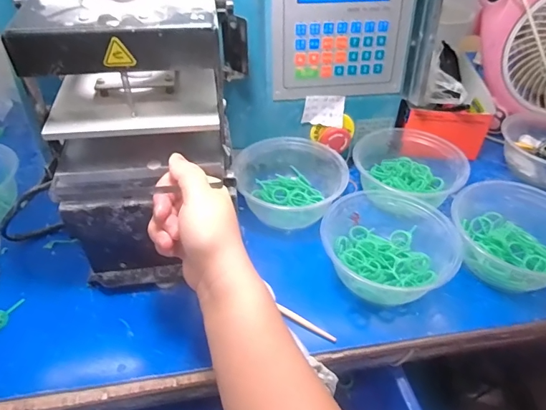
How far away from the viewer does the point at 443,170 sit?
550mm

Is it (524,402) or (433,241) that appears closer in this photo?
(433,241)

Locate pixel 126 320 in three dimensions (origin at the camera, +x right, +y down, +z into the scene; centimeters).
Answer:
(-14.4, 11.4, 41.1)

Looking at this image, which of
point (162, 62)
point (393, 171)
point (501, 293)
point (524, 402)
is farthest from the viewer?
point (524, 402)

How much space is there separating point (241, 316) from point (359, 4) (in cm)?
36.6

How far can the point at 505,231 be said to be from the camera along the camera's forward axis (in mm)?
472

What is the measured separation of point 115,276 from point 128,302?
0.100ft

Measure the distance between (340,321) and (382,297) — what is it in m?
0.061

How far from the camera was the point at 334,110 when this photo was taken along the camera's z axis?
0.533 meters

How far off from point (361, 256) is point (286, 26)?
266mm

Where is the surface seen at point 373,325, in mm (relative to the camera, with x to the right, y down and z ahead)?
(105, 126, 438)

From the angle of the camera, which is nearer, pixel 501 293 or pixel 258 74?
pixel 501 293

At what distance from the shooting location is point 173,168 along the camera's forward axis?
33.1 cm

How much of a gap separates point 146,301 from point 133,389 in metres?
0.089

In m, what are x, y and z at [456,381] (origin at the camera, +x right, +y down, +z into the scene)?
(0.434, 0.419, 0.993)

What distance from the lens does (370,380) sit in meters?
0.480

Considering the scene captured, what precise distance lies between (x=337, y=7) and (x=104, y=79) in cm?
26.6

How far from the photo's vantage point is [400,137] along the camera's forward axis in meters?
0.590

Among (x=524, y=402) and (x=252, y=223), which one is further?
(x=524, y=402)

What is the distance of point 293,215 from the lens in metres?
0.506

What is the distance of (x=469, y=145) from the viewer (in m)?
0.583

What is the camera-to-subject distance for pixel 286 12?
0.460 metres

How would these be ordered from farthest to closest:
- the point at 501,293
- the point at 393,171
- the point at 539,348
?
1. the point at 539,348
2. the point at 393,171
3. the point at 501,293
